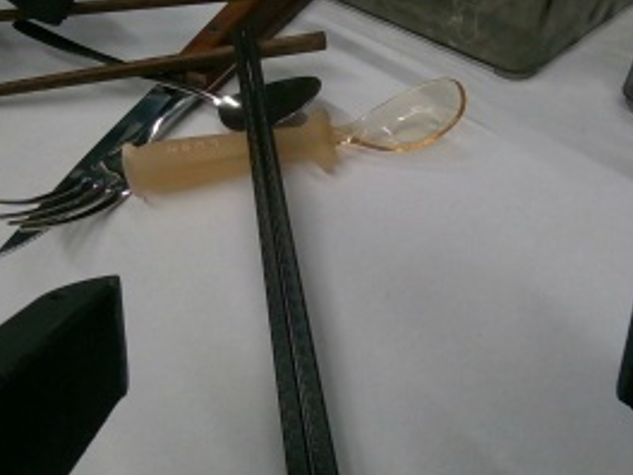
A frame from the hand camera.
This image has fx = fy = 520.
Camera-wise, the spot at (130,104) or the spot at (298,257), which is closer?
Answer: the spot at (298,257)
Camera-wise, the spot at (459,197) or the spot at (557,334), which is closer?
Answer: the spot at (557,334)
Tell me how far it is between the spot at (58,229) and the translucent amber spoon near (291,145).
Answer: 9.4 centimeters
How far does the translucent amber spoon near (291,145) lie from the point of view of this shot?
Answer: 19.7 centimeters
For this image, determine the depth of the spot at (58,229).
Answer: 19.9 centimeters
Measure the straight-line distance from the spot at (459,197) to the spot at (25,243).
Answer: 16.0 centimeters
